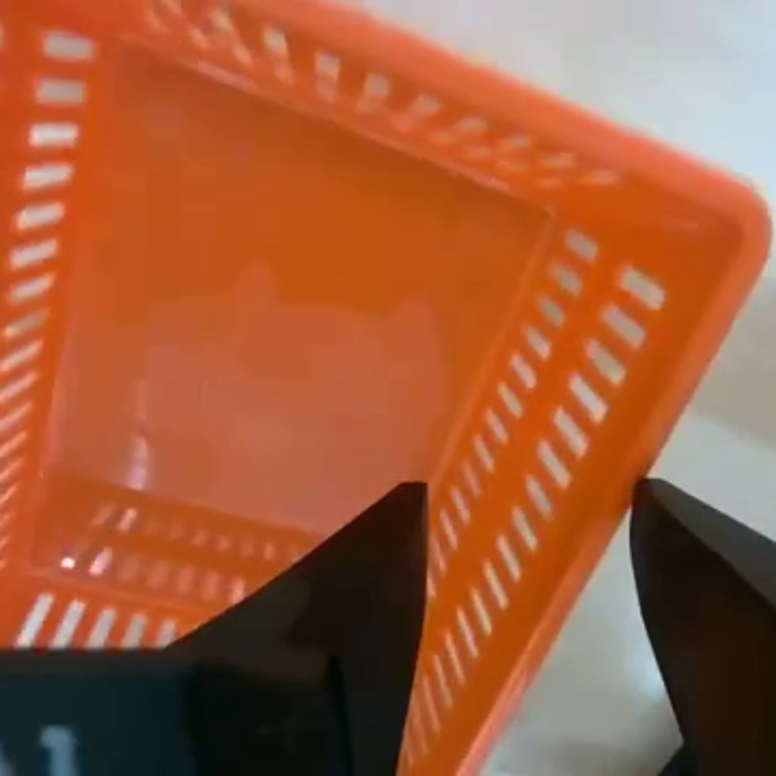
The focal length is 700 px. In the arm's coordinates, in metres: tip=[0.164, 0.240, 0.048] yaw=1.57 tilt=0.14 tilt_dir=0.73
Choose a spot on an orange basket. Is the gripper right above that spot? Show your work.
Orange basket: at (238, 270)
Where the gripper would land: (481, 343)
Error right in the image ~ -0.055 m
Error up in the image ~ 0.020 m
Image right, in the arm's axes = (cos(yaw), sin(yaw)) = (cos(1.57), sin(1.57)) = (0.001, 1.000)
Image up, in the arm's axes = (-sin(yaw), cos(yaw)) = (-1.000, 0.001)
Move = error right * image right + error up * image up = -0.055 * (0.001, 1.000) + 0.020 * (-1.000, 0.001) = (-0.020, -0.055) m
New position = tip + move = (0.164, 0.240) + (-0.020, -0.055) = (0.144, 0.185) m
Length of the move = sqrt((-0.020)**2 + (-0.055)**2) = 0.059 m
Lined up (within 0.02 m)? 0.059 >= 0.02, so no
